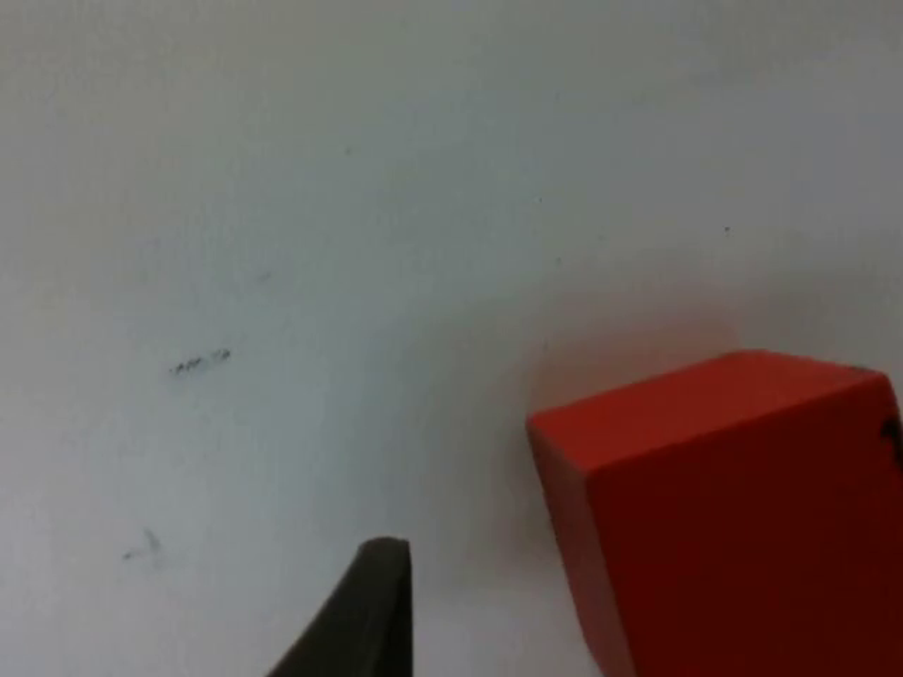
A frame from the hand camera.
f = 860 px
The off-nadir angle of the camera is 6 degrees.
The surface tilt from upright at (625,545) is 87 degrees.
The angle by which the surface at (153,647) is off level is 0 degrees.
